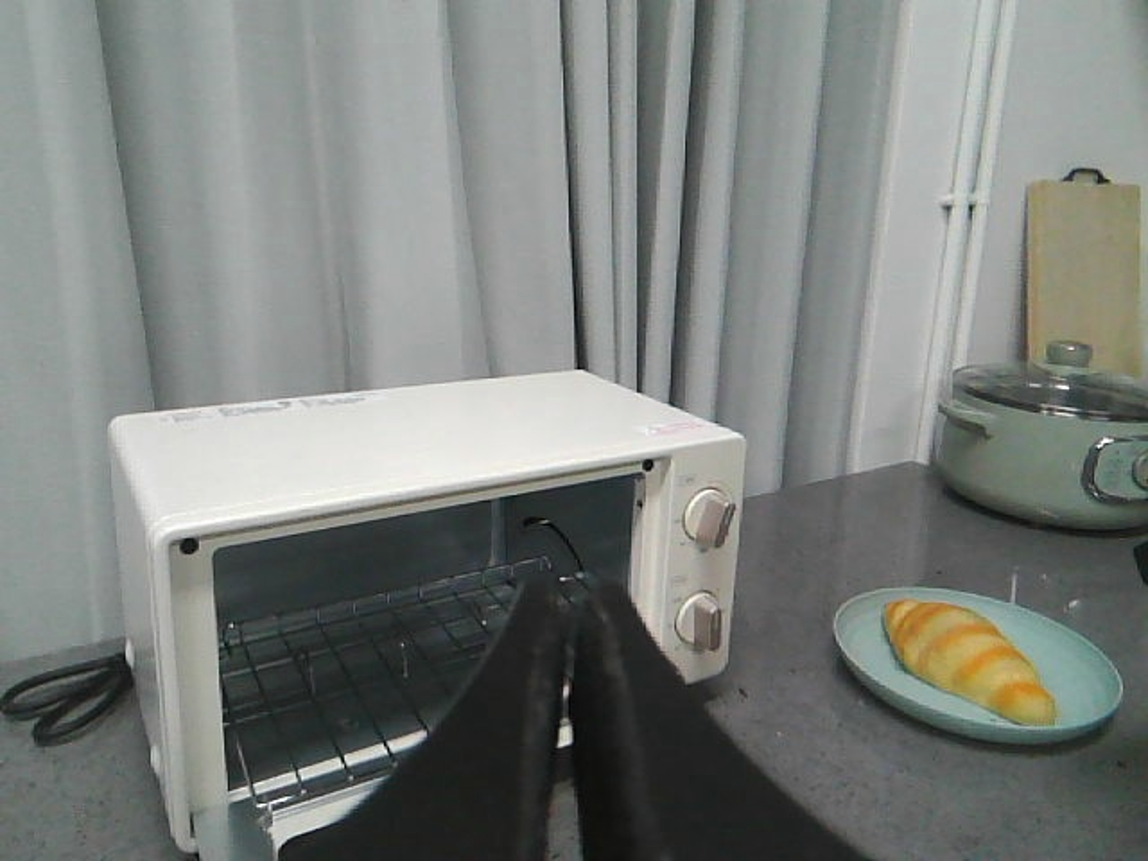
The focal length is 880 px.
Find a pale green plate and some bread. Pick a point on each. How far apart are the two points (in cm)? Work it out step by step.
Pale green plate: at (1086, 686), depth ≈ 66.5 cm
Bread: at (946, 644), depth ≈ 65.6 cm
Gap in the image plane ≈ 11.3 cm
Depth gap = 66.5 - 65.6 = 0.9 cm
Straight-line distance = √(gap in the image plane² + depth gap²) = √(11.3² + 0.9²) = 11.3 cm
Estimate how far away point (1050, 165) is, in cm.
114.2
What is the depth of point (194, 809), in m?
0.46
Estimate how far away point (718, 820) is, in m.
0.07
